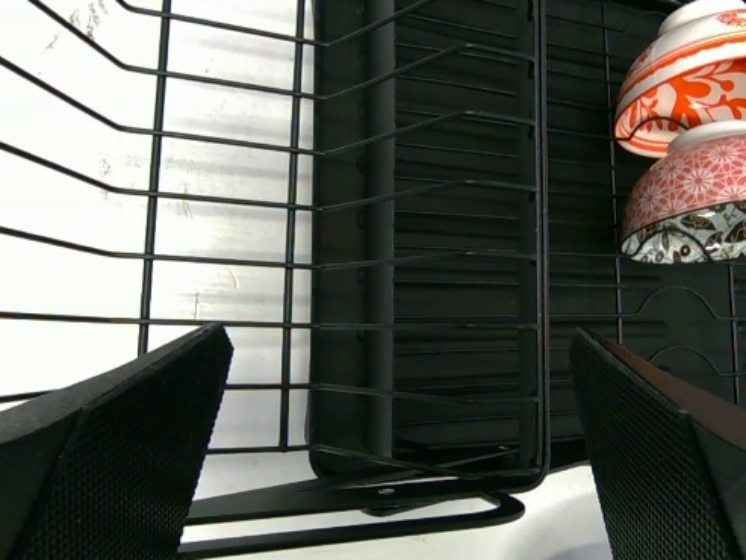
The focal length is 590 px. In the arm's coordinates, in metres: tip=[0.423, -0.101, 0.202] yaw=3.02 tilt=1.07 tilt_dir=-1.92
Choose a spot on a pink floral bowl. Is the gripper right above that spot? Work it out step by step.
Pink floral bowl: pixel (736, 189)
Where the gripper would land: (276, 346)
Offset right in the picture: about 0.184 m
Offset up in the picture: about 0.074 m
Picture right, in the arm's axes = (cos(yaw), sin(yaw)) = (cos(3.02), sin(3.02)) = (-0.993, 0.121)
Picture up, in the arm's axes = (-sin(yaw), cos(yaw)) = (-0.121, -0.993)
Move = offset right * picture right + offset up * picture up = 0.184 * (-0.993, 0.121) + 0.074 * (-0.121, -0.993) = (-0.192, -0.051) m
Target = tip + move = (0.423, -0.101) + (-0.192, -0.051) = (0.231, -0.152) m
Length of the move = sqrt((-0.192)^2 + (-0.051)^2) = 0.199 m
Lined up (within 0.02 m)? 0.199 >= 0.02, so no
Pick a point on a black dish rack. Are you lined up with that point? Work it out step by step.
Black dish rack: pixel (474, 46)
Where the gripper would land: (276, 346)
Offset right in the picture: about 0.103 m
Offset up in the picture: about 0.181 m
Picture right, in the arm's axes = (cos(yaw), sin(yaw)) = (cos(3.02), sin(3.02)) = (-0.993, 0.121)
Picture up, in the arm's axes = (-sin(yaw), cos(yaw)) = (-0.121, -0.993)
Move = offset right * picture right + offset up * picture up = 0.103 * (-0.993, 0.121) + 0.181 * (-0.121, -0.993) = (-0.124, -0.167) m
Target = tip + move = (0.423, -0.101) + (-0.124, -0.167) = (0.299, -0.268) m
Length of the move = sqrt((-0.124)^2 + (-0.167)^2) = 0.208 m
Lined up (within 0.02 m)? 0.208 >= 0.02, so no
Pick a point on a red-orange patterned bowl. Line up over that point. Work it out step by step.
Red-orange patterned bowl: pixel (727, 82)
Where the gripper would land: (276, 346)
Offset right in the picture: about 0.257 m
Offset up in the picture: about 0.167 m
Picture right, in the arm's axes = (cos(yaw), sin(yaw)) = (cos(3.02), sin(3.02)) = (-0.993, 0.121)
Picture up, in the arm's axes = (-sin(yaw), cos(yaw)) = (-0.121, -0.993)
Move = offset right * picture right + offset up * picture up = 0.257 * (-0.993, 0.121) + 0.167 * (-0.121, -0.993) = (-0.275, -0.135) m
Target = tip + move = (0.423, -0.101) + (-0.275, -0.135) = (0.148, -0.236) m
Length of the move = sqrt((-0.275)^2 + (-0.135)^2) = 0.306 m
Lined up to begin with (within 0.02 m)? 0.306 >= 0.02, so no
